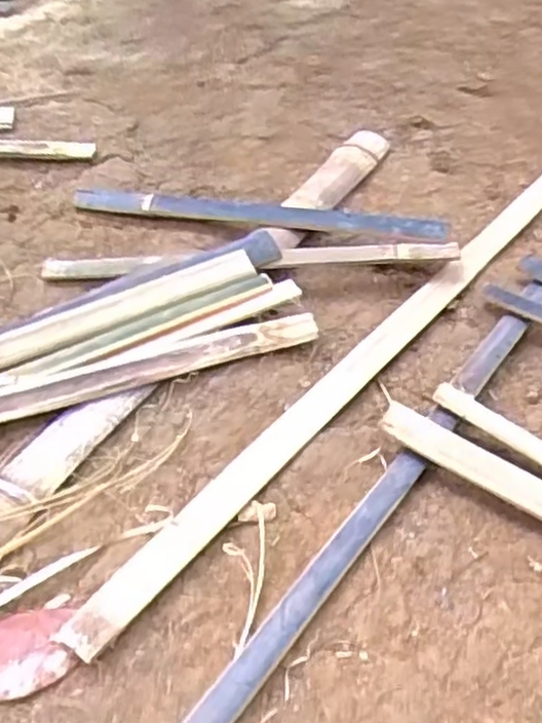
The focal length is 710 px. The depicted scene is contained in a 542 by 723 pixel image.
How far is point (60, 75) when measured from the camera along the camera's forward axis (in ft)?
3.305

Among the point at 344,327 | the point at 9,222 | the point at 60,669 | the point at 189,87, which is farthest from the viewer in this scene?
the point at 189,87

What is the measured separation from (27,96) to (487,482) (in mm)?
772

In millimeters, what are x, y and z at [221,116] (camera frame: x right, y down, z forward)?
(-60, -309, 924)

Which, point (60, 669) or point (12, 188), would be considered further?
point (12, 188)

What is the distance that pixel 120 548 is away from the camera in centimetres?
53.6

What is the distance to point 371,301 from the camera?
72.1 centimetres

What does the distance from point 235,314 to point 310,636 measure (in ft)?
0.950

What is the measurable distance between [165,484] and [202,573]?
84 millimetres

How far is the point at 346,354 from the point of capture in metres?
0.659

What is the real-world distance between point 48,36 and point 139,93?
214 mm

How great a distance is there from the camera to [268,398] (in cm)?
62.0

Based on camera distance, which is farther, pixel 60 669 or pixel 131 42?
pixel 131 42

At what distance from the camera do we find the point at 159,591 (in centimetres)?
50.8

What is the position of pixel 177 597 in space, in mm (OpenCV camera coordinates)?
(-66, 168, 511)

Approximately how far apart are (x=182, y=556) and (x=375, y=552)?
14.3 cm

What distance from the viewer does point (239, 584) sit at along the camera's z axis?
1.723 ft

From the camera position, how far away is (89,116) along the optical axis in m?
0.922

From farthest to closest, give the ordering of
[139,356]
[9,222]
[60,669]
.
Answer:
1. [9,222]
2. [139,356]
3. [60,669]

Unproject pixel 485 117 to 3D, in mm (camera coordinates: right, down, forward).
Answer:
(281, -319, 921)

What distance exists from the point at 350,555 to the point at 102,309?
311mm

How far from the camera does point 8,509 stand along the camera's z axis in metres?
0.542

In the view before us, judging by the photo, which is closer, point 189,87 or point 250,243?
point 250,243
